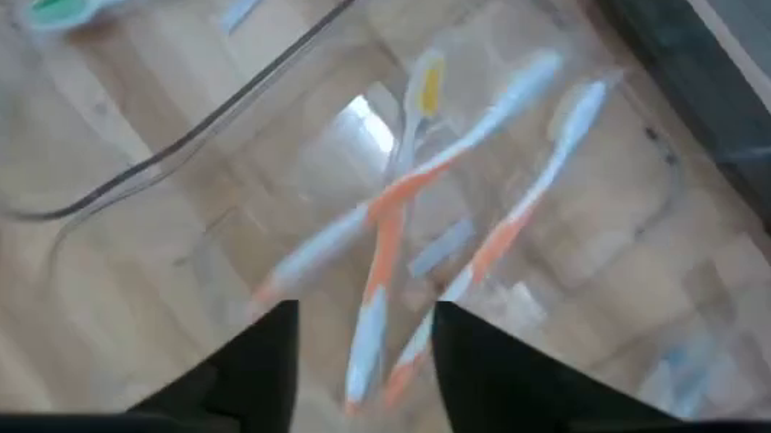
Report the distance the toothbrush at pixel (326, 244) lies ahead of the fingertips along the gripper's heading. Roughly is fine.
13 cm ahead.
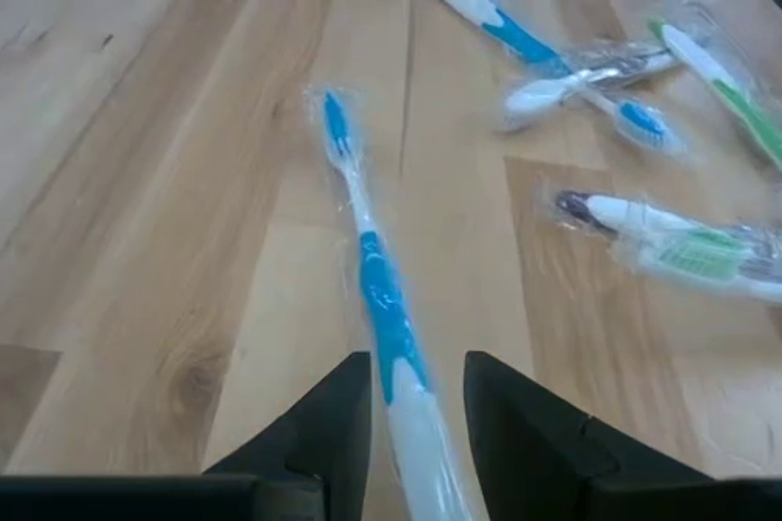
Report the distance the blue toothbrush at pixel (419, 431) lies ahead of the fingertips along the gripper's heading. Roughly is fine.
1 cm ahead.
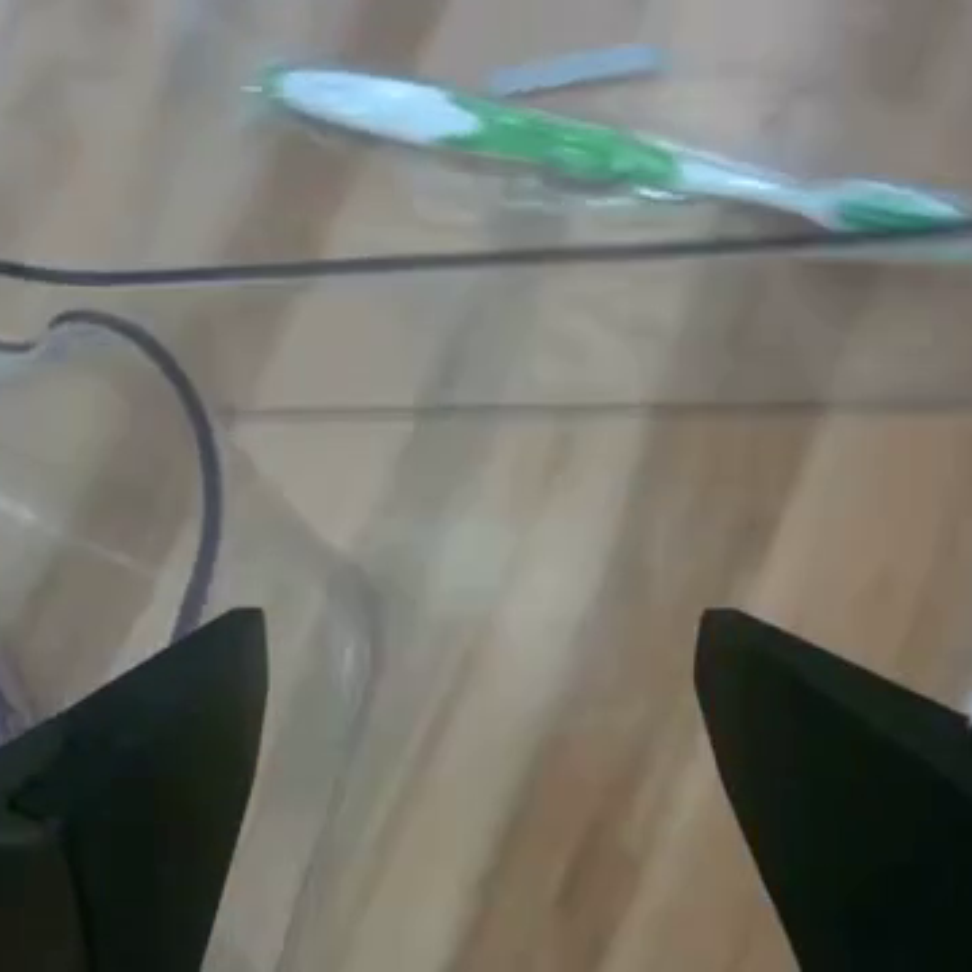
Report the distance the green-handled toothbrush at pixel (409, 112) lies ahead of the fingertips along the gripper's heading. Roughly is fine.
15 cm ahead.
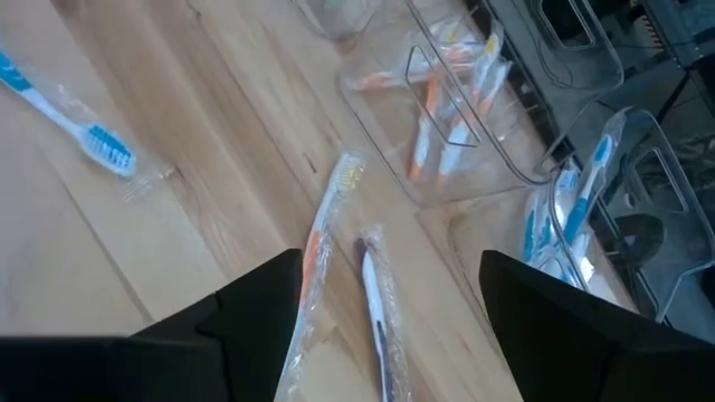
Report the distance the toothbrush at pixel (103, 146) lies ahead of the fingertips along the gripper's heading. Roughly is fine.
9 cm ahead.
